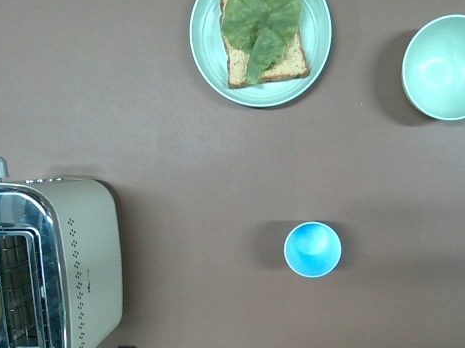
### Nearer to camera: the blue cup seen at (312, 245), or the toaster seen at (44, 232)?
The toaster.

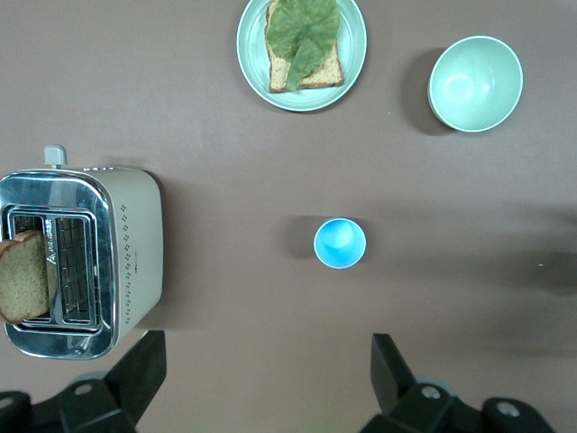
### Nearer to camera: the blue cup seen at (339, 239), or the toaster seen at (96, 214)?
The toaster.

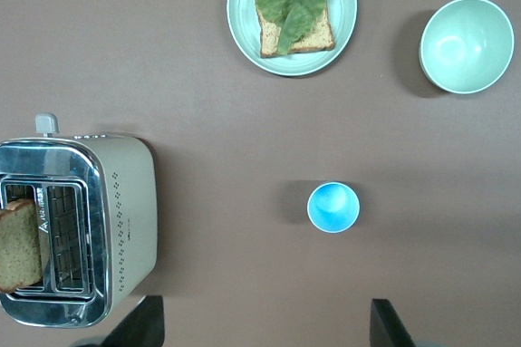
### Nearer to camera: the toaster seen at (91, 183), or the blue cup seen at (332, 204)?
The toaster.

